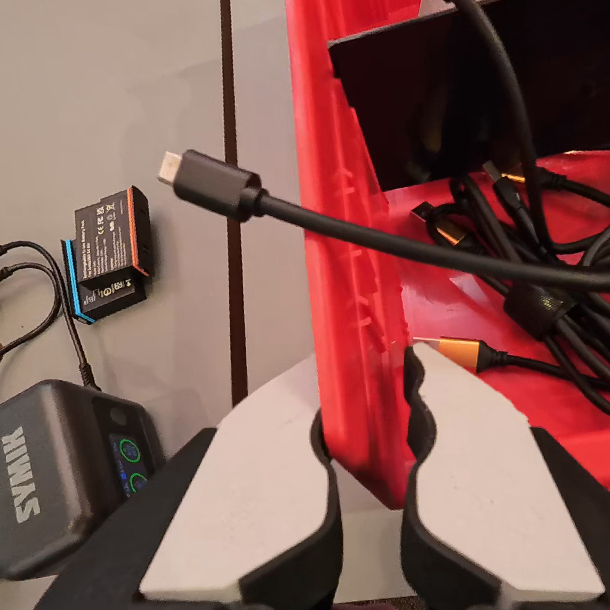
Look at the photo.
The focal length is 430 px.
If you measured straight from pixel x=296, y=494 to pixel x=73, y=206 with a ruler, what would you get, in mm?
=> About 311 millimetres, straight-line.
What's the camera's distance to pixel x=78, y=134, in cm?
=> 36.0 centimetres from the camera.
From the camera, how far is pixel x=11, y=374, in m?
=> 0.290 metres from the camera.
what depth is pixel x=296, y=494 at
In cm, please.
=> It's about 7.3 centimetres away.
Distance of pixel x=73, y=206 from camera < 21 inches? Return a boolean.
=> true
